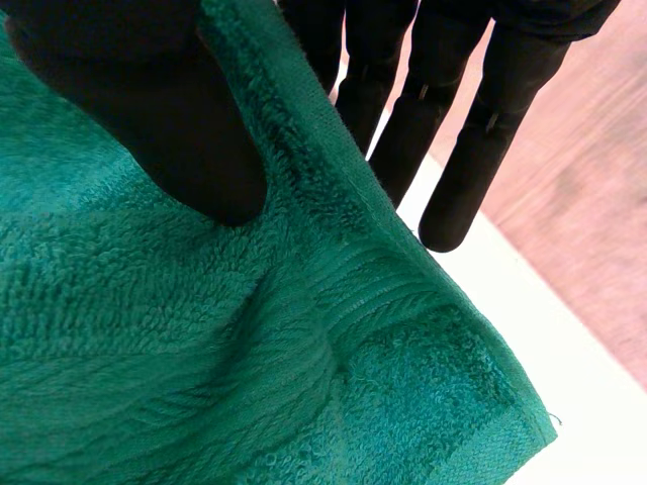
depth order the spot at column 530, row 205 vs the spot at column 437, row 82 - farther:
spot at column 530, row 205
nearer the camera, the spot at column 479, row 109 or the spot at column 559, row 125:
spot at column 479, row 109
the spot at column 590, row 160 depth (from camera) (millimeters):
490
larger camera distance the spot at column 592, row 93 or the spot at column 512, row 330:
spot at column 592, row 93
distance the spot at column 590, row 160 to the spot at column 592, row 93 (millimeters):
83
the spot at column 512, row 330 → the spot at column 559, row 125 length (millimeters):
317
